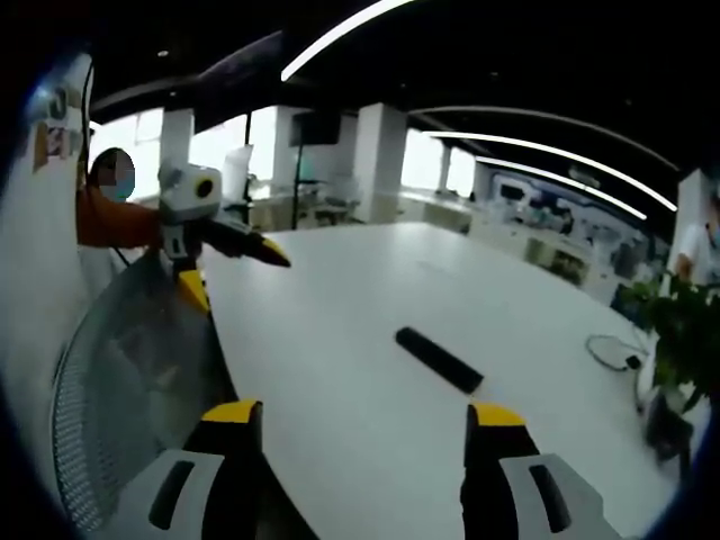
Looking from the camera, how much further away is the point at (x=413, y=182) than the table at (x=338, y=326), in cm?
399.7 centimetres.
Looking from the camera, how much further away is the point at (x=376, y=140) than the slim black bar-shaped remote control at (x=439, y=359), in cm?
302.3 centimetres.
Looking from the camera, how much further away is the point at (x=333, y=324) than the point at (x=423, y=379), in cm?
8.9 centimetres.
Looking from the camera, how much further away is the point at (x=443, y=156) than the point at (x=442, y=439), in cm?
429.3 centimetres.
